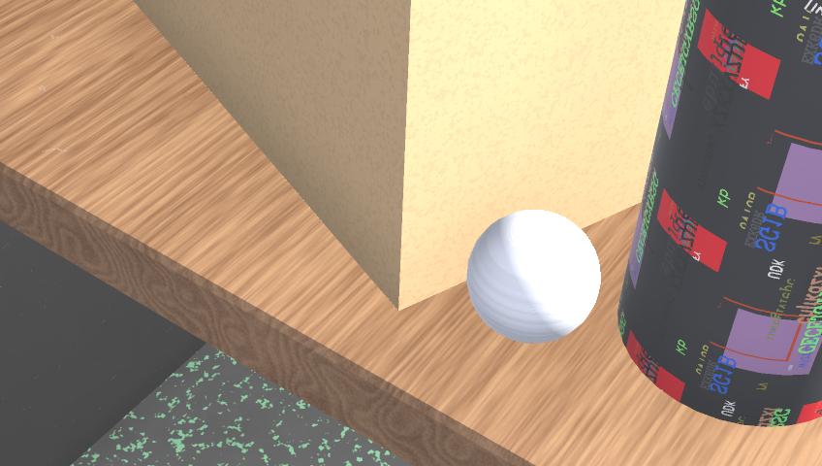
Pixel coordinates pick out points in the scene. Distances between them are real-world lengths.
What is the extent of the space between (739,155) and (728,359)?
63 millimetres

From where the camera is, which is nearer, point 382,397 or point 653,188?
point 653,188

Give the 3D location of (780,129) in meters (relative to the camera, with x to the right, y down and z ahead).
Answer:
(0.080, -0.022, 0.260)

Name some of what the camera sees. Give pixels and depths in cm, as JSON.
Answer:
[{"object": "ball", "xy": [533, 276], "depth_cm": 32.3}]

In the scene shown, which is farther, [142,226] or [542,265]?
[142,226]

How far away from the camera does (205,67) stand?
16.78 inches

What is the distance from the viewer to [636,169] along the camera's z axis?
382 mm

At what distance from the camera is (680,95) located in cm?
28.2

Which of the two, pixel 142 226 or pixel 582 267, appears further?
pixel 142 226

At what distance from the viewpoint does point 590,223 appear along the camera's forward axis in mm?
386

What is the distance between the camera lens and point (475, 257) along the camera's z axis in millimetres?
335

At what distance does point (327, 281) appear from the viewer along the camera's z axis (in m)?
0.364

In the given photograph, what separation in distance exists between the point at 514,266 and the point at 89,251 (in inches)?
5.89

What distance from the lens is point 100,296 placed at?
3.820 feet

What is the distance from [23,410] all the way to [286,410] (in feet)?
0.938

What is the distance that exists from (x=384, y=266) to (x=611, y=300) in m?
0.069

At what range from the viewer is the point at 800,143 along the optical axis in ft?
0.851

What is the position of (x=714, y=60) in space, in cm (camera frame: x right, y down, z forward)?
(6.7, -3.8, 26.5)
